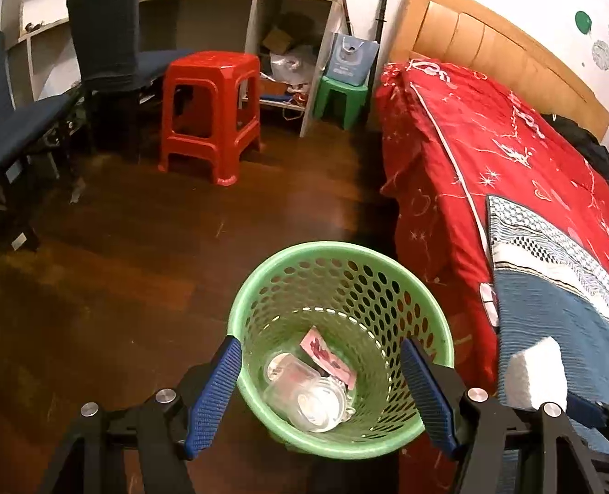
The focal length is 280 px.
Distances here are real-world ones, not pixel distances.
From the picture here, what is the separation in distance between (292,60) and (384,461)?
1.589 meters

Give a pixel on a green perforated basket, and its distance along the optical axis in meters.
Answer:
(333,249), 0.369 meters

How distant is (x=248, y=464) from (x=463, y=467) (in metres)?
0.624

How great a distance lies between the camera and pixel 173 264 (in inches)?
30.67

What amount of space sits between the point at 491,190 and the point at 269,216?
71.4cm

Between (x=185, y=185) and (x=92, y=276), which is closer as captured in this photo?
(x=92, y=276)

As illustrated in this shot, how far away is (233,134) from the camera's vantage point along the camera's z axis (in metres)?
0.936

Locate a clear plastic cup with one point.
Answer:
[315,401]

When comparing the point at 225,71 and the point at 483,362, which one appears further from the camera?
the point at 225,71

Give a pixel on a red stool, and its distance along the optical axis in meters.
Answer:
(209,112), 0.862 meters

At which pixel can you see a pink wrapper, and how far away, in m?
[326, 359], 0.461 m

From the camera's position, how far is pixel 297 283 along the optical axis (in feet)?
1.289

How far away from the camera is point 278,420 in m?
0.221

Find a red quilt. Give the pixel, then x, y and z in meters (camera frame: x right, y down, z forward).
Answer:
(503,149), at (0.532, -0.279, 0.595)

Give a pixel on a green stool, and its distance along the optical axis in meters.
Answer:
(343, 98), 1.448 meters

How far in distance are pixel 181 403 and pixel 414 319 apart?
1.169 ft

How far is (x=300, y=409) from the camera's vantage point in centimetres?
39.6

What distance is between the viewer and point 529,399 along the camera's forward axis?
10.6cm

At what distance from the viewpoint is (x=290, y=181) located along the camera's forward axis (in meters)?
1.123

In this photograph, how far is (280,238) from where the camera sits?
91.7 centimetres

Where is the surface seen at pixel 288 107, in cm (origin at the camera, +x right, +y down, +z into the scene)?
(-8.5, -68.5, 127.2)

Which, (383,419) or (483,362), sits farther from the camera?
(383,419)

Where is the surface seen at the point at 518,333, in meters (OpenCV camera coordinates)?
(0.239, 0.093, 0.239)
